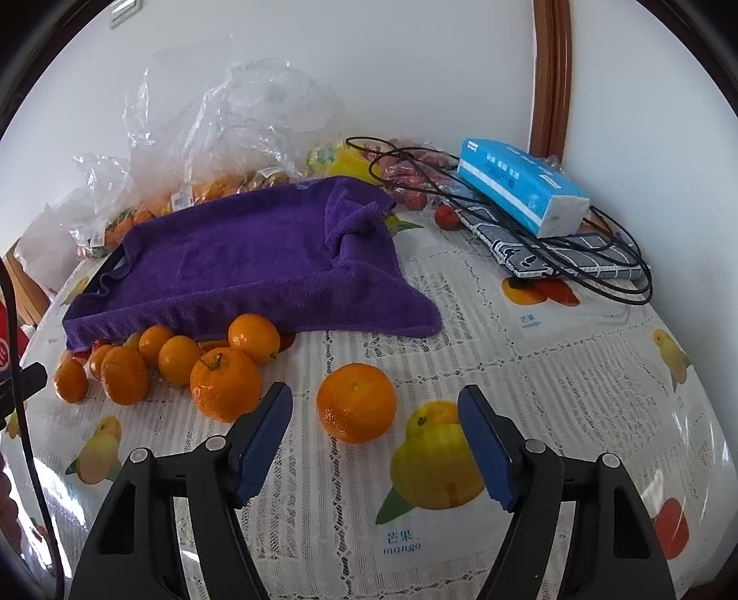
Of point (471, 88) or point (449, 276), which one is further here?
point (471, 88)

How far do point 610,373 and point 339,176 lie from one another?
344 millimetres

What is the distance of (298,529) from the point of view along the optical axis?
0.105 meters

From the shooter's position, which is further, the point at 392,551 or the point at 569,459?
the point at 392,551

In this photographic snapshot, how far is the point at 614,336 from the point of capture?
176 mm

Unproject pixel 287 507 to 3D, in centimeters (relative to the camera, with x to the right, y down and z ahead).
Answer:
(-4.4, 9.7, 11.4)

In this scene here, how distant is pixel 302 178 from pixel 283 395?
29.1 cm

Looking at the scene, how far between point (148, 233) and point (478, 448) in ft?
1.491

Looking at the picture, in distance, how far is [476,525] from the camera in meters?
0.102

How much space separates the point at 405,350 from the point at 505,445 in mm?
115

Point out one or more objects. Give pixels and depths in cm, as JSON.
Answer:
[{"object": "stemmed mandarin", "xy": [226, 384], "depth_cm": 13.2}, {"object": "lone mandarin", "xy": [356, 402], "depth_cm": 13.0}, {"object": "blue tissue pack", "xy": [521, 187], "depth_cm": 24.6}]

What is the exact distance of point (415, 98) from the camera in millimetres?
394

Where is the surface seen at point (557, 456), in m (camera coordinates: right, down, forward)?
(0.053, 0.042, 0.063)

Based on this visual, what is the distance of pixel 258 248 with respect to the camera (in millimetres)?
273

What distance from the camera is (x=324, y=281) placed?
0.179 m

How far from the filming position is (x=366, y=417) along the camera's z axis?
12.9 centimetres

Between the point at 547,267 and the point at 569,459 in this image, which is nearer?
the point at 569,459

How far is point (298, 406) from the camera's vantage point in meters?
0.158
